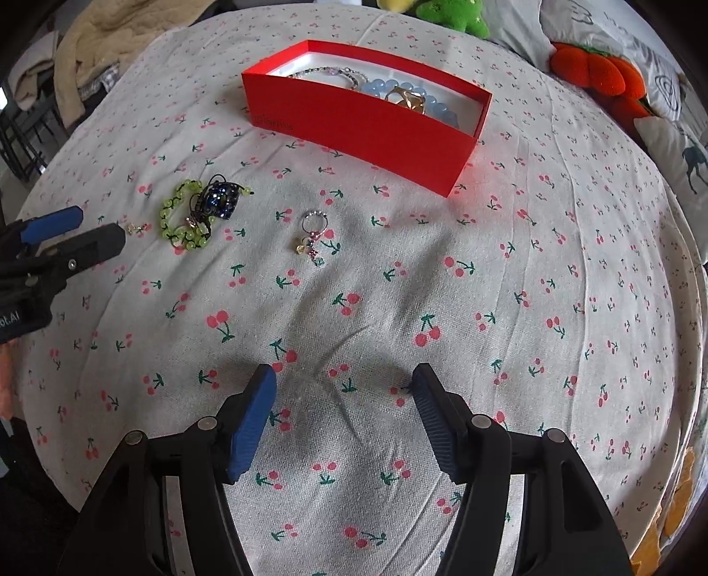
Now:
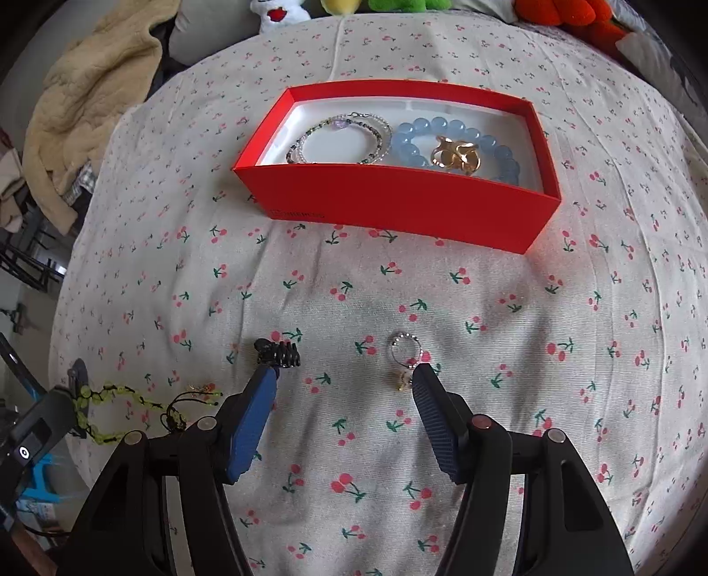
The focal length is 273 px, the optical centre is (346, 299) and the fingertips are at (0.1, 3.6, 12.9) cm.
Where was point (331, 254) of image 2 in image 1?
[286, 152]
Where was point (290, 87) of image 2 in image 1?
[309, 39]
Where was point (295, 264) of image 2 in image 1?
[256, 153]
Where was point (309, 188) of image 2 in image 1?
[289, 99]
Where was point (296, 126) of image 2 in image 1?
[301, 65]
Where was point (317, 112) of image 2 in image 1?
[321, 62]
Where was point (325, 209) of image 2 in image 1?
[295, 121]
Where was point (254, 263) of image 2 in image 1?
[225, 147]
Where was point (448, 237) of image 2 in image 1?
[383, 166]
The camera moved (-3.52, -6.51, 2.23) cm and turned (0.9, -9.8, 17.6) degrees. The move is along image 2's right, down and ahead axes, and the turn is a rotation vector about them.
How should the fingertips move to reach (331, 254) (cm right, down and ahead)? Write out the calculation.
Same point in image 1: (286, 152)
Lens distortion: too large to triangulate
Depth ~ 16.7 cm
Right of the camera = (x - centre x) * depth / focal length = (331 - 346) * 16.7 / 273 = -0.9 cm
Down from the camera = (y - centre y) * depth / focal length = (254 - 299) * 16.7 / 273 = -2.8 cm
Offset = (right, down, depth) - fingertips = (-0.9, -2.8, 16.7) - (0.1, 3.6, 12.9) = (-1.0, -6.4, 3.8) cm
If I closed now, would that point be between the fingertips? no
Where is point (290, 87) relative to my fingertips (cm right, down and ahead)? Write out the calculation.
Same point in image 1: (309, 39)
Lens distortion: too large to triangulate
Depth ~ 16.0 cm
Right of the camera ~ -4.3 cm
Down from the camera ~ -16.3 cm
Offset = (right, down, depth) - fingertips = (-4.3, -16.3, 16.0) - (0.1, 3.6, 12.9) = (-4.4, -19.9, 3.1) cm
If I closed now, would that point be between the fingertips? no
